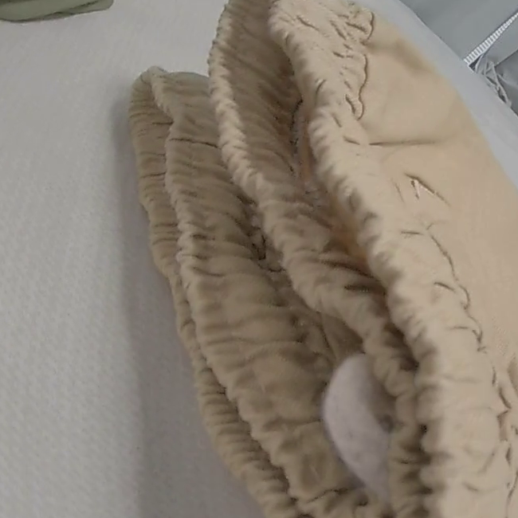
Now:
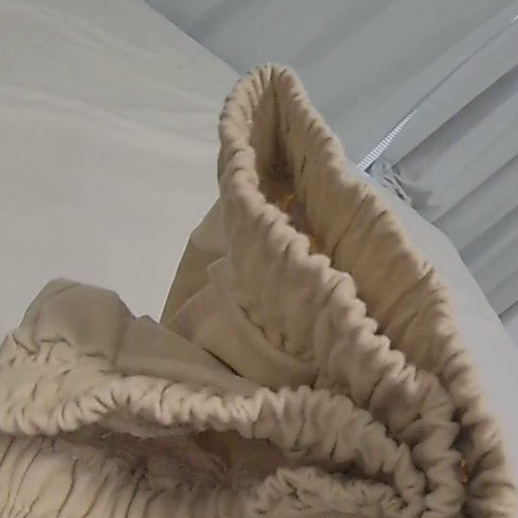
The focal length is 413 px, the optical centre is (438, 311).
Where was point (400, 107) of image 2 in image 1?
[510, 3]
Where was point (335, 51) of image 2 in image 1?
out of view
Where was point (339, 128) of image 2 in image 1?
[447, 20]
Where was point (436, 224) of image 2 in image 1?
out of view
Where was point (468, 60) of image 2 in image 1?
out of view
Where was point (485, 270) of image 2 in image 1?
out of view
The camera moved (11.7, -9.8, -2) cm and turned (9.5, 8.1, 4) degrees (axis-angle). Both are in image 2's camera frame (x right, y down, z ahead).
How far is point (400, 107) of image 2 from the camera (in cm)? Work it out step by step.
Match in image 1: (510, 3)
Lens distortion: too large to triangulate
Depth ≈ 121.5 cm
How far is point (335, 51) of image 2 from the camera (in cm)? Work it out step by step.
Match in image 1: out of view, so can't triangulate
Depth ≈ 100.0 cm
